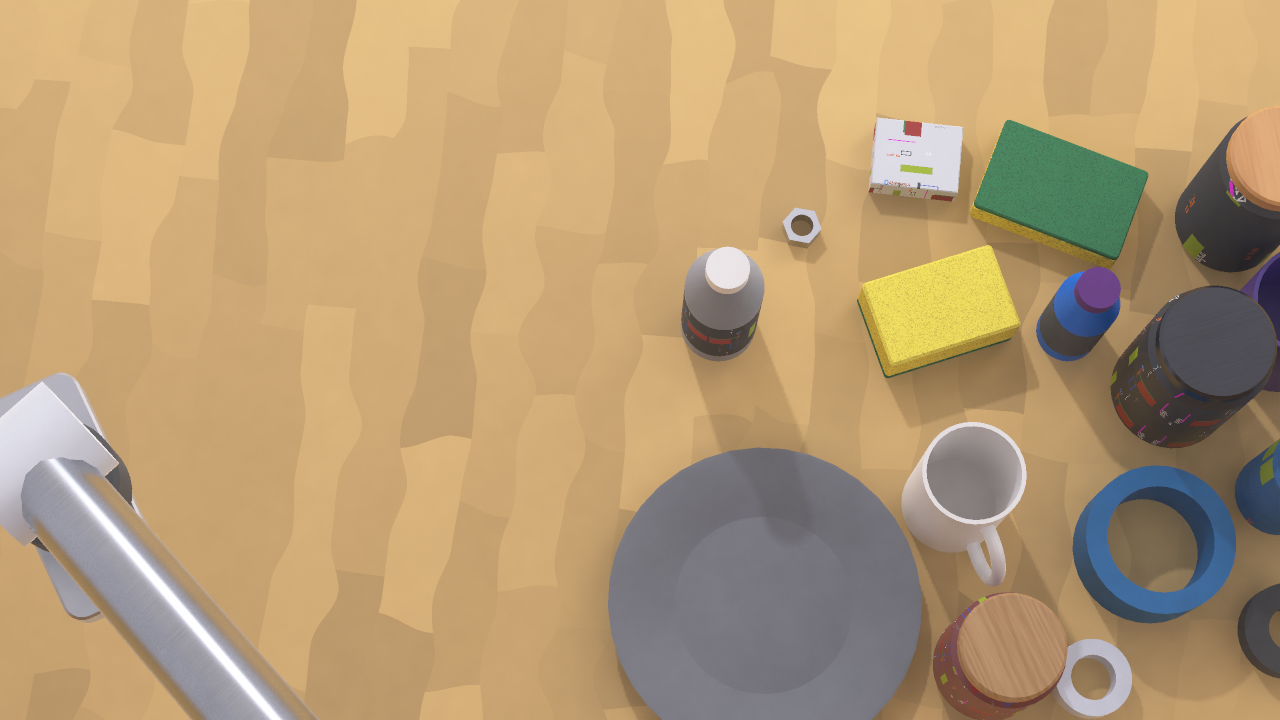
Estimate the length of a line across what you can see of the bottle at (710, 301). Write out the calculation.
Actual span ≈ 5.3 cm
Edges: (683, 298), (759, 309)
Span in the image = √((759 − 683)² + (309 − 298)²) = 77 px
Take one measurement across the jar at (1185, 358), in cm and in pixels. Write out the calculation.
Actual span ≈ 8.4 cm
Edges: (1149, 322), (1237, 410)
Span in the image = √((1237 − 1149)² + (410 − 322)²) = 124 px
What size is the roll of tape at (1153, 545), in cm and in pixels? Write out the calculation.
Actual span ≈ 11.3 cm
Edges: (1098, 602), (1211, 488)
Span in the image = √((1211 − 1098)² + (602 − 488)²) = 161 px
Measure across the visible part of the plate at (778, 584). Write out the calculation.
Actual span ≈ 22.1 cm
Edges: (609, 584), (919, 584)
Span in the image = 919 − 609 = 310 px
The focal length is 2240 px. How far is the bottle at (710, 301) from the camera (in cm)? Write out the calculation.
Distance from the camera = focal length × actual span ÷ span in the image = 2240 × 5.3 ÷ 77 = 154.2 cm
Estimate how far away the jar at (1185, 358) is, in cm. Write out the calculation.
Distance from the camera = focal length × actual span ÷ span in the image = 2240 × 8.4 ÷ 124 = 151.7 cm
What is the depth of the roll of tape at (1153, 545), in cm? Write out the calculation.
Distance from the camera = focal length × actual span ÷ span in the image = 2240 × 11.3 ÷ 161 = 157.2 cm
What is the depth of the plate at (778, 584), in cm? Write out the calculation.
Distance from the camera = focal length × actual span ÷ span in the image = 2240 × 22.1 ÷ 310 = 159.7 cm
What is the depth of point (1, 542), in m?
1.619
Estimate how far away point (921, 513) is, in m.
1.567
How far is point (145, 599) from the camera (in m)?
1.040
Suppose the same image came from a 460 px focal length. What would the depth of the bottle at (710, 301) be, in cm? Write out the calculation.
Distance from the camera = focal length × actual span ÷ span in the image = 460 × 5.3 ÷ 77 = 31.7 cm
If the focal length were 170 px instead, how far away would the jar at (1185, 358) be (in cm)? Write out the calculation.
Distance from the camera = focal length × actual span ÷ span in the image = 170 × 8.4 ÷ 124 = 11.5 cm
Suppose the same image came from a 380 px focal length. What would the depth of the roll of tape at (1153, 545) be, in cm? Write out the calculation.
Distance from the camera = focal length × actual span ÷ span in the image = 380 × 11.3 ÷ 161 = 26.7 cm
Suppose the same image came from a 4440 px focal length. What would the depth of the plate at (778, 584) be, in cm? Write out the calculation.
Distance from the camera = focal length × actual span ÷ span in the image = 4440 × 22.1 ÷ 310 = 316.5 cm
